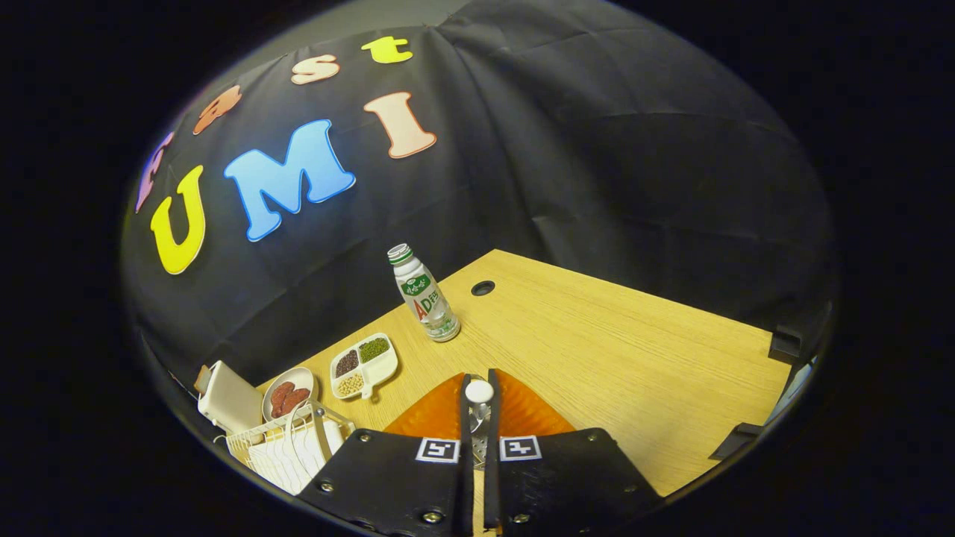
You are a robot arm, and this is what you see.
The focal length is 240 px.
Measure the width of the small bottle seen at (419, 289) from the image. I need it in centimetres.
5.6 cm.
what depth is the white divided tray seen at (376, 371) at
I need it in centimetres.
35.7 cm.
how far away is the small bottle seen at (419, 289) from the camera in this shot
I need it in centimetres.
34.0 cm.
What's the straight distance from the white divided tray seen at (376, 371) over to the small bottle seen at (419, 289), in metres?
0.187 m.
